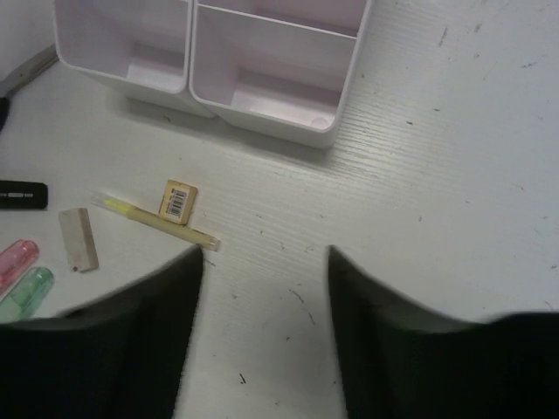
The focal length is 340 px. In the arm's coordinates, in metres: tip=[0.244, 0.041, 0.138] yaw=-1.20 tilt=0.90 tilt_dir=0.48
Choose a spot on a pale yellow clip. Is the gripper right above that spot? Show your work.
Pale yellow clip: at (162, 222)
Going straight down, the gripper lands at: (294, 236)
Offset right in the image ≈ -0.109 m
Offset up in the image ≈ 0.011 m
Image right, in the arm's axes = (cos(yaw), sin(yaw)) = (cos(-1.20), sin(-1.20)) = (0.362, -0.932)
Image up, in the arm's axes = (-sin(yaw), cos(yaw)) = (0.932, 0.362)
Move = offset right × image right + offset up × image up = -0.109 × (0.362, -0.932) + 0.011 × (0.932, 0.362) = (-0.029, 0.106) m
Goal = tip + move = (0.244, 0.041) + (-0.029, 0.106) = (0.215, 0.147) m
Length of the move = √((-0.029)² + 0.106²) = 0.110 m
Lined up (within 0.02 m)? 0.110 ≥ 0.02, so no
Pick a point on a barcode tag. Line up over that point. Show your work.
Barcode tag: at (177, 200)
Going straight down, the gripper lands at: (294, 236)
Offset right in the image ≈ -0.094 m
Offset up in the image ≈ 0.029 m
Image right, in the arm's axes = (cos(yaw), sin(yaw)) = (cos(-1.20), sin(-1.20)) = (0.362, -0.932)
Image up, in the arm's axes = (-sin(yaw), cos(yaw)) = (0.932, 0.362)
Move = offset right × image right + offset up × image up = -0.094 × (0.362, -0.932) + 0.029 × (0.932, 0.362) = (-0.007, 0.098) m
Goal = tip + move = (0.244, 0.041) + (-0.007, 0.098) = (0.237, 0.139) m
Length of the move = √((-0.007)² + 0.098²) = 0.098 m
Lined up before the move (within 0.02 m)? 0.098 ≥ 0.02, so no
